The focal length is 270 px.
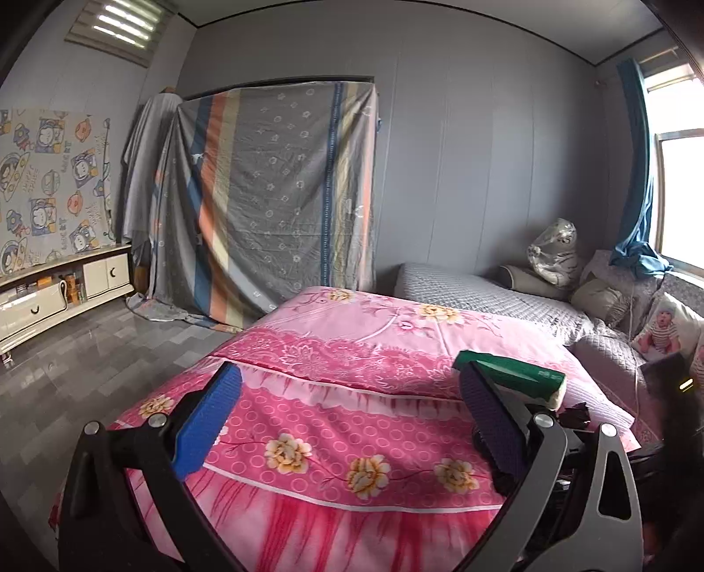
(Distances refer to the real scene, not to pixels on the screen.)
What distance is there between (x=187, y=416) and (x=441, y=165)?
2102mm

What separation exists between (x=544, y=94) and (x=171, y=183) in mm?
3137

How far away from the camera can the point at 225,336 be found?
1510 mm

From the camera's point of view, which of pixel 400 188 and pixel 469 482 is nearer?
pixel 469 482

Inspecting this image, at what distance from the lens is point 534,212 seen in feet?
5.799

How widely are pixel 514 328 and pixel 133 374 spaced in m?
1.573

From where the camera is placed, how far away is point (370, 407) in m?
0.313

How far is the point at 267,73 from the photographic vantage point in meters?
1.730

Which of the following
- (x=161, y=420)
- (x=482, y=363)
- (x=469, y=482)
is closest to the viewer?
(x=161, y=420)

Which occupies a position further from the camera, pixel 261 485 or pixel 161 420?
pixel 261 485

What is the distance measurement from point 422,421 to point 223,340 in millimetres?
1467

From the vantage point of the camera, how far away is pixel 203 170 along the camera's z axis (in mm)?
1491

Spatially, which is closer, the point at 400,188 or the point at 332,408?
the point at 332,408

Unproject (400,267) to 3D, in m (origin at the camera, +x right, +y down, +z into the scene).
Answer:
(0.366, -0.139, 2.024)

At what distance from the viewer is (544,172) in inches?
65.57

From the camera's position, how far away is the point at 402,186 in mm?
1882

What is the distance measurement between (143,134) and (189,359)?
188.2 centimetres

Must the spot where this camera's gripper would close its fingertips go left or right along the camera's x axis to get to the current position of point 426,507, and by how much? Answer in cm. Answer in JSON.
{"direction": "right", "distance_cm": 6.5}

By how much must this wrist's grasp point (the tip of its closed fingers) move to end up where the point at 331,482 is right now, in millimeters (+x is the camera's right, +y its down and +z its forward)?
(-18, 143, 67)

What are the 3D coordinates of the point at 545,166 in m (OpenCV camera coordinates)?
(1.599, -0.983, 1.650)

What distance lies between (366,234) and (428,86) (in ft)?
4.514

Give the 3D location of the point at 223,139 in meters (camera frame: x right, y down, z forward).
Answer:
(-0.835, -0.953, 1.433)

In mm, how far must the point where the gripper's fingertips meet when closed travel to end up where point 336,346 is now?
330

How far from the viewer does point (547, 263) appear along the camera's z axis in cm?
160.6

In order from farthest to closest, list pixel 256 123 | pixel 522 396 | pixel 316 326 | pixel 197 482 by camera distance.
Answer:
pixel 256 123 → pixel 316 326 → pixel 522 396 → pixel 197 482

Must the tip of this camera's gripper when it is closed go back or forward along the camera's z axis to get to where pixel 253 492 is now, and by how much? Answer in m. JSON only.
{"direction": "forward", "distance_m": 0.040}

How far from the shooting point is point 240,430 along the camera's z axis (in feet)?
0.786
